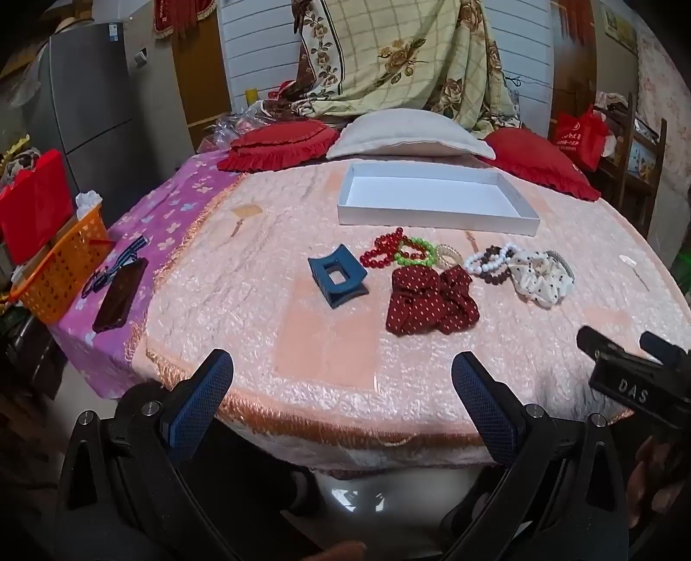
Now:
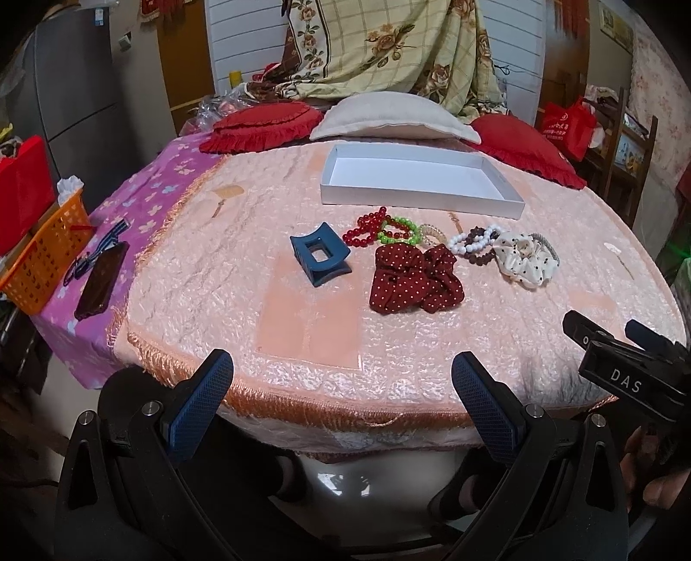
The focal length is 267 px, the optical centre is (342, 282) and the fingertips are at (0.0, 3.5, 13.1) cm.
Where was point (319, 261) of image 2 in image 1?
[336, 283]
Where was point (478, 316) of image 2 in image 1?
[493, 337]
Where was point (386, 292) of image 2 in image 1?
[402, 314]
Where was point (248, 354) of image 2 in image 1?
[266, 373]
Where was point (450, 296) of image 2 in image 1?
[465, 317]
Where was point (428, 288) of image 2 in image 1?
[444, 310]
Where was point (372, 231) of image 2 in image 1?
[389, 252]
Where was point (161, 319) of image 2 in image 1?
[180, 336]
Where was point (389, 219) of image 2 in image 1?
[406, 240]
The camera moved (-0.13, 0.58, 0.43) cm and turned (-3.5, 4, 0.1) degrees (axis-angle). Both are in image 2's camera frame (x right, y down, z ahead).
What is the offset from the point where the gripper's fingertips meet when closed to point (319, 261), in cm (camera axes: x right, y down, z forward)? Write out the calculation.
In image 1: (336, 283)
Lens distortion: small
With the camera's turn undone = (336, 283) rotated by (3.5, -4, -0.1) degrees = (317, 267)
Shift in y = 267 - 261 = 6 px, too small to triangulate
Depth ~ 27.6 cm
Right of the camera = (x - centre x) * depth / focal length = (319 - 342) * 27.6 / 267 = -2.4 cm
Down from the camera = (y - centre y) * depth / focal length = (261 - 282) * 27.6 / 267 = -2.2 cm
From the fingertips = (right, down, depth) - fingertips = (-2.4, -2.2, 27.6) - (0.0, 3.5, 13.1) = (-2.4, -5.7, 14.5) cm
Would the fingertips close on that exact spot? no
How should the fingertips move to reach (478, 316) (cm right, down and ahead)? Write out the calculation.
In image 1: (493, 337)
Lens distortion: too large to triangulate
Depth ~ 24.5 cm
Right of the camera ~ 13.9 cm
Down from the camera ~ 3.4 cm
From the fingertips = (right, down, depth) - fingertips = (13.9, 3.4, 24.5) - (0.0, 3.5, 13.1) = (13.9, -0.1, 11.4) cm
Would the fingertips close on that exact spot? no
